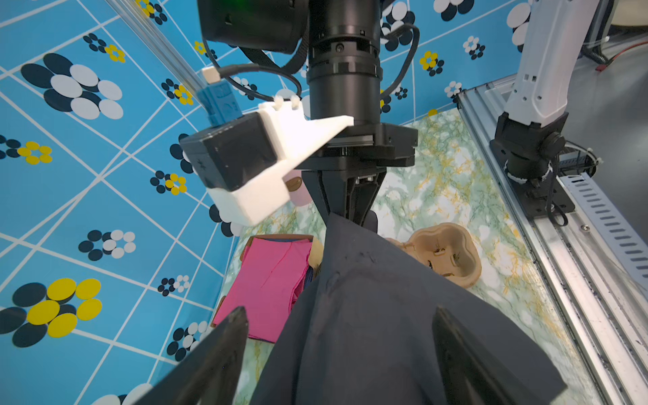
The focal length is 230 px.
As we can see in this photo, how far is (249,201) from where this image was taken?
105 mm

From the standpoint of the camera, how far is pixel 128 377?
1.474ft

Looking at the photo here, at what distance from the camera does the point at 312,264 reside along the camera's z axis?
0.512 metres

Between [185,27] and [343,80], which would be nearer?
[343,80]

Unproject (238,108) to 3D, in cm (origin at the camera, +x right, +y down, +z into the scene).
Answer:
(-4.6, -3.7, 10.9)

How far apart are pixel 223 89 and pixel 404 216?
0.477 metres

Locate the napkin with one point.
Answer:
[385,333]

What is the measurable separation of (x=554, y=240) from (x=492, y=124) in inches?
11.92

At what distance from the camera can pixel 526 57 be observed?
325 mm

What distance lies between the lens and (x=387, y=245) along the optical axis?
146mm

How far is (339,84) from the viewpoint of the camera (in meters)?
0.161

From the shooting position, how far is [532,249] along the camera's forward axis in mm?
397

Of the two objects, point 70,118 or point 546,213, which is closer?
point 546,213

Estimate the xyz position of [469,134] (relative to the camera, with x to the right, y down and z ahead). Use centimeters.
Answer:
(34.5, -13.4, 58.1)

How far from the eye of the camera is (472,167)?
0.524m

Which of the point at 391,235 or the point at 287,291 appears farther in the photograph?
the point at 391,235

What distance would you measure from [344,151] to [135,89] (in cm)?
67.8
